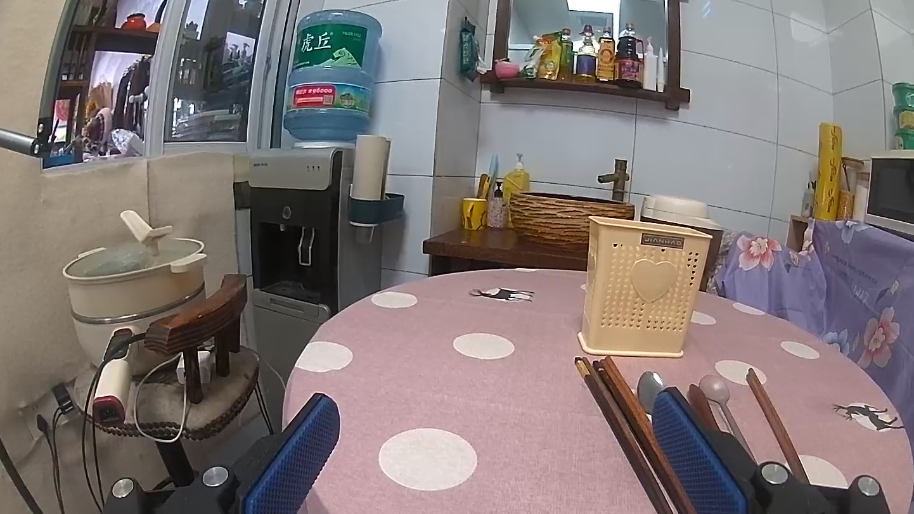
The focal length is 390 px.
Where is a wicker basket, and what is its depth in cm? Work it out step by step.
Position in the image: (552, 219)
Endpoints: (567, 247), (573, 196)
Apparent span = sqrt((573 - 567)^2 + (247 - 196)^2) = 51 px
Physical span ≈ 13.9 cm
Depth = focal length * physical span / apparent span = 390 * 13.9 / 51 = 106.3 cm
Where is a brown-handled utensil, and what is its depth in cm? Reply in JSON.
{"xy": [760, 393], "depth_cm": 34.2}
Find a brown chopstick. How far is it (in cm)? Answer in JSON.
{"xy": [601, 396], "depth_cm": 34.7}
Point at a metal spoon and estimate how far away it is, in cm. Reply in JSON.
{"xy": [714, 388], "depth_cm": 34.3}
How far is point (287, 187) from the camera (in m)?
0.892
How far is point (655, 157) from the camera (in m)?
1.296
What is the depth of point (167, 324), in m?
0.347
